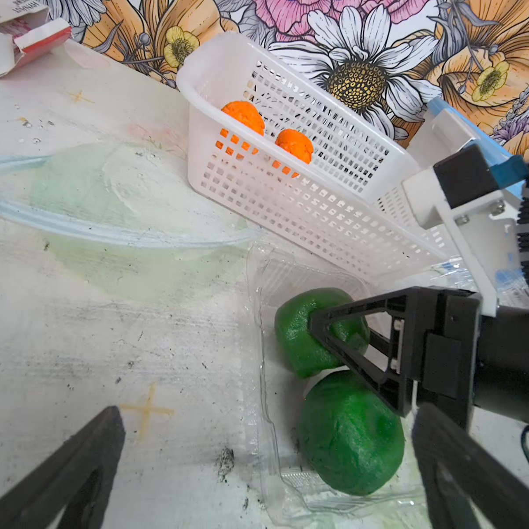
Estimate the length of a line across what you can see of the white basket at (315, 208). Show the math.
Actual size ≈ 29.6 cm
Edge pixels: (177, 83), (437, 262)
Size in the image = √((437 - 177)² + (262 - 83)²) = 316 px
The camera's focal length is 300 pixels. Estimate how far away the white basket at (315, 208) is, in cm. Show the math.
Distance from the camera = focal length × actual size / size in the image = 300 × 29.6 / 316 = 28.1 cm
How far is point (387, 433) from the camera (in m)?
0.189
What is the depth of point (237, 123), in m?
0.247
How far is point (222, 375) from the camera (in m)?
0.221
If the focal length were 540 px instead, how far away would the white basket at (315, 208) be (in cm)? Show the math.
Distance from the camera = focal length × actual size / size in the image = 540 × 29.6 / 316 = 50.6 cm
